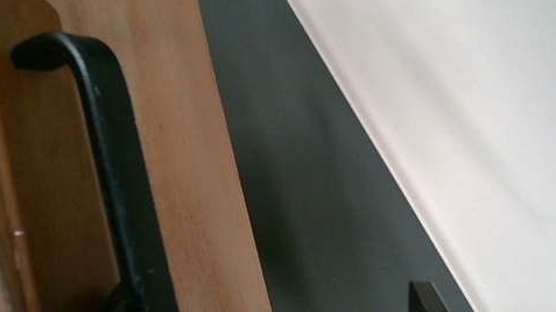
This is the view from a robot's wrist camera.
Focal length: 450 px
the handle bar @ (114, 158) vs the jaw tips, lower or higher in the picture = higher
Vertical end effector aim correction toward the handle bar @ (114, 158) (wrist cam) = up
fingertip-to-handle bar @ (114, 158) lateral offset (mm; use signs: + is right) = -38
